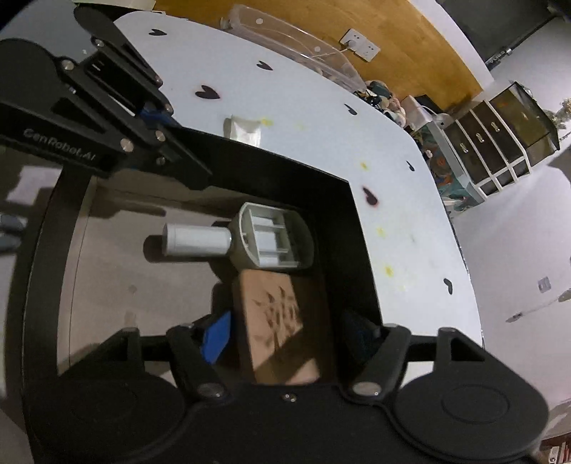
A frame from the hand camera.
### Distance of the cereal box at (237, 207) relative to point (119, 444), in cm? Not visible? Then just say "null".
null

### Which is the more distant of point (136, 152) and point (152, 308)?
Point (152, 308).

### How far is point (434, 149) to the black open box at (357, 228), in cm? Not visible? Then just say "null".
103.6 centimeters.

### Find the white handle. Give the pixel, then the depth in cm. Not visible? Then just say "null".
(197, 240), 15.5 centimeters

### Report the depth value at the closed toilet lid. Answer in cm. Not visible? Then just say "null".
null

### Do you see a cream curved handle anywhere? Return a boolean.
False

